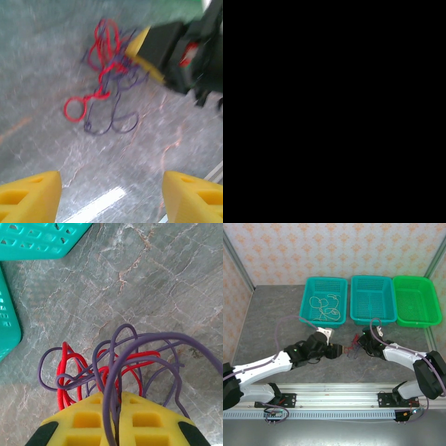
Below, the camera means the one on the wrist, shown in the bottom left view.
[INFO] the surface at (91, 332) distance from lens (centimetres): 16.0
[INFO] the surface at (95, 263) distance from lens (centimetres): 15.2
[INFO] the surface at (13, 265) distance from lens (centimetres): 22.9
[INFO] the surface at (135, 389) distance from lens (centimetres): 13.7
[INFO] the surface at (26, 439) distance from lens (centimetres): 23.7
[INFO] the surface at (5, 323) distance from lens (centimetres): 20.8
